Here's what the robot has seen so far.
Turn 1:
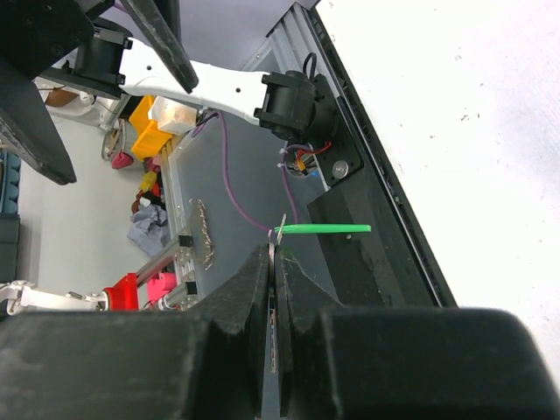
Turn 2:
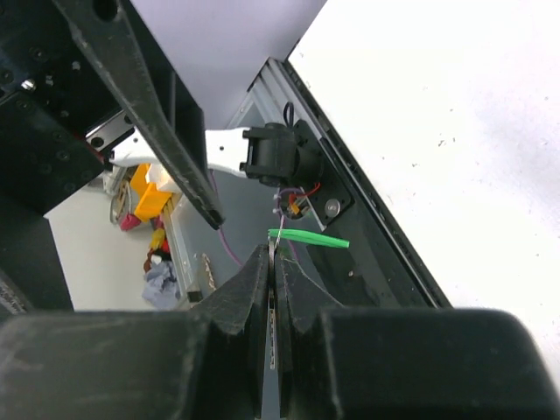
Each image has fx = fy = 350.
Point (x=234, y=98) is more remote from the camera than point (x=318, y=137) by 18.5 cm.
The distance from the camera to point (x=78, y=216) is 271.6 cm.
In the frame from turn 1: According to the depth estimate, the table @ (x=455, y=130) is 43.1 cm from the camera.
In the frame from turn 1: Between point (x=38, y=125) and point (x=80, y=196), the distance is 271.1 cm.
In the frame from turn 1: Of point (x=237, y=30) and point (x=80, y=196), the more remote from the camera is point (x=80, y=196).
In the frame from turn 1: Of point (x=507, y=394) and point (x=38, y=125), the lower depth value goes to point (x=507, y=394).
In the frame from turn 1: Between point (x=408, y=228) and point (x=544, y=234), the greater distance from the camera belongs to point (x=408, y=228).
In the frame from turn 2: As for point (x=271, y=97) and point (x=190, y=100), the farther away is point (x=271, y=97).
